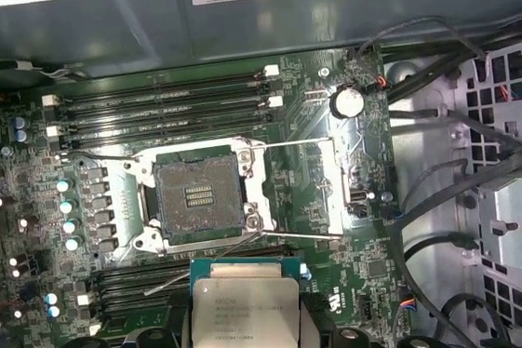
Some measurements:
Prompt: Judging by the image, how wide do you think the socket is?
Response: Around 0.086 metres, I'd say.

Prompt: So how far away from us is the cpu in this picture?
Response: I'd estimate 0.143 metres.

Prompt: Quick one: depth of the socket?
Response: Roughly 0.261 metres.

